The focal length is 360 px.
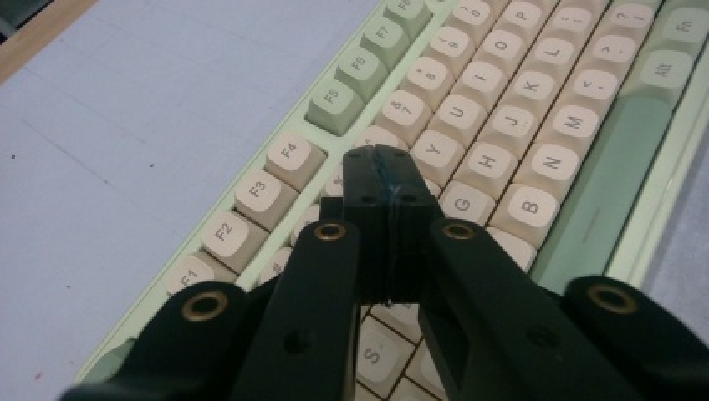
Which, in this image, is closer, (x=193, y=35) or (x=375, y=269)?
(x=375, y=269)

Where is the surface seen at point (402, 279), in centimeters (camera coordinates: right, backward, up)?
(1.1, -8.8, -1.9)

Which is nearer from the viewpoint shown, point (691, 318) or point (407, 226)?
point (407, 226)

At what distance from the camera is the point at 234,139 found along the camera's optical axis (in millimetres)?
197

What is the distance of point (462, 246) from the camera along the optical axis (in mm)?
74

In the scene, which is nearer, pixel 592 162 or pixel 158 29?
pixel 592 162

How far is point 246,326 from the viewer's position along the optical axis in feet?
0.202

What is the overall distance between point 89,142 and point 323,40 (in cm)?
15.5

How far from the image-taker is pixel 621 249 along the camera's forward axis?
4.53 inches

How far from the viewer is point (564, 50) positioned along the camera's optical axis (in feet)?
0.465

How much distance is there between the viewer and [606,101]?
0.428 ft

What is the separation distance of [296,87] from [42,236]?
0.521 ft

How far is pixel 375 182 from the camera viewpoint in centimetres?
9.5

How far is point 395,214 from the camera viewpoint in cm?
8.4

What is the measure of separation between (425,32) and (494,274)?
13.1cm

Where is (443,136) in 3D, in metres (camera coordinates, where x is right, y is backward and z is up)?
(0.033, -0.134, 0.024)

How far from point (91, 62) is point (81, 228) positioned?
0.442 ft

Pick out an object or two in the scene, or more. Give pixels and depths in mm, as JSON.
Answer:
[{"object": "keyboard", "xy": [502, 107], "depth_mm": 136}]
